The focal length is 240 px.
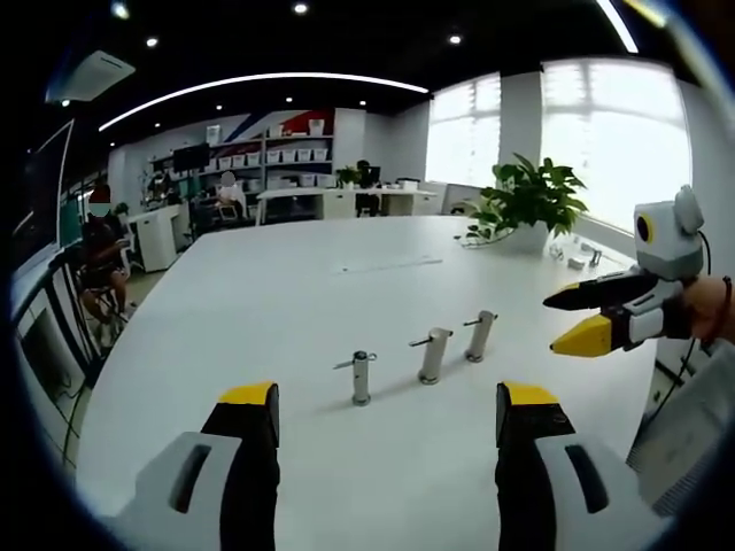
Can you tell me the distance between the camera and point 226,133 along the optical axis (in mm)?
3857

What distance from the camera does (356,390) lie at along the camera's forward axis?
0.213m

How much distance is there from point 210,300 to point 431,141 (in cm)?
459.9

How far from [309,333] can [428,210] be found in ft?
10.994

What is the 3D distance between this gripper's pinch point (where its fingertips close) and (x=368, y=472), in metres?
0.105

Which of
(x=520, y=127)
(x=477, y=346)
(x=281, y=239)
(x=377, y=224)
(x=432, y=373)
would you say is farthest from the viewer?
(x=520, y=127)

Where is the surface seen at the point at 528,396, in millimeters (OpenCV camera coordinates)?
(64, 51, 83)

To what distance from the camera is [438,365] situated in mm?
240

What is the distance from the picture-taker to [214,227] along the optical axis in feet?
10.968

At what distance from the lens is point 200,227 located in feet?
10.360

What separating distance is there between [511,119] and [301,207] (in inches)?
141.37

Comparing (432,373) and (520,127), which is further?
(520,127)

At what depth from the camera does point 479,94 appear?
105.18 inches

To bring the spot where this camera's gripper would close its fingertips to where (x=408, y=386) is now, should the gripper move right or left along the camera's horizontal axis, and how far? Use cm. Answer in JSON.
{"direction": "right", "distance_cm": 2.4}

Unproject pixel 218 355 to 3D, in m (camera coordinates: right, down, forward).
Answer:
(-0.213, 0.098, 0.253)

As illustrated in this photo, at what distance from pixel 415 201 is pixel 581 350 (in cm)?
339.2

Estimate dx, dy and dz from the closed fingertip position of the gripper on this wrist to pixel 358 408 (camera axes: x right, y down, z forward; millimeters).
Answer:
(-27, 67, 99)

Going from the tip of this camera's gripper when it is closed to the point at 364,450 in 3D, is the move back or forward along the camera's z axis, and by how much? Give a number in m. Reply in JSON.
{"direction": "forward", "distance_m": 0.055}

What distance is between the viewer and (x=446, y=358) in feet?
0.937

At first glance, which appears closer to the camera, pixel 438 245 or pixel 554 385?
pixel 554 385

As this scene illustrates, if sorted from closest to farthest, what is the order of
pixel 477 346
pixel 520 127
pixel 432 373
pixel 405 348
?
1. pixel 432 373
2. pixel 477 346
3. pixel 405 348
4. pixel 520 127

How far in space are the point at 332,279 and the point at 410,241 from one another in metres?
0.375

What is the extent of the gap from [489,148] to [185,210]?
4626 mm

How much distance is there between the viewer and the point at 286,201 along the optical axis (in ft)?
12.366

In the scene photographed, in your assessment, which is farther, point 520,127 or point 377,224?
point 520,127

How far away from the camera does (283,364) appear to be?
25.9cm

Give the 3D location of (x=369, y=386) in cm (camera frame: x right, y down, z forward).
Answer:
(-1.4, 11.4, 24.2)
